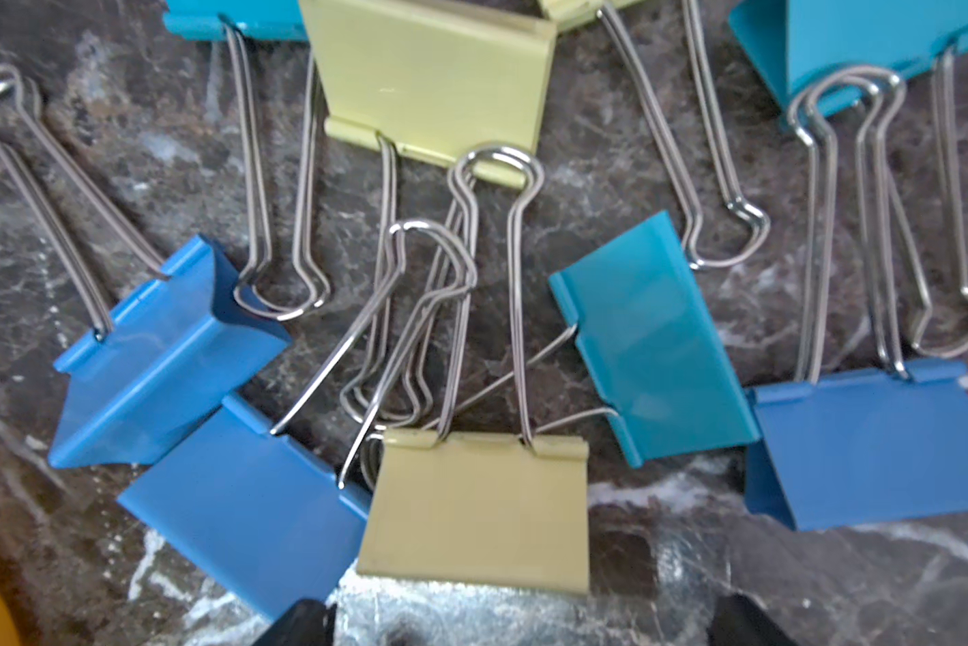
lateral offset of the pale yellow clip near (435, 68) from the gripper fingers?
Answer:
left 1.8 cm
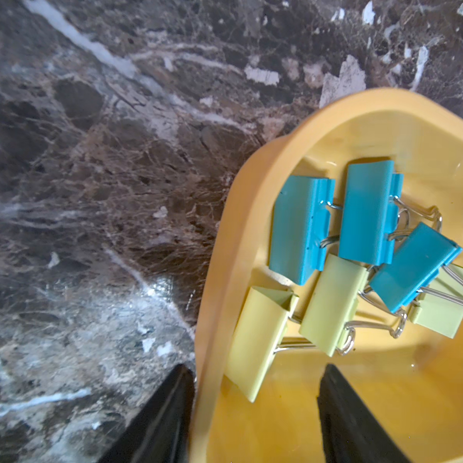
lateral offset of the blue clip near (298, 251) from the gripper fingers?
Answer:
right 2.1 cm
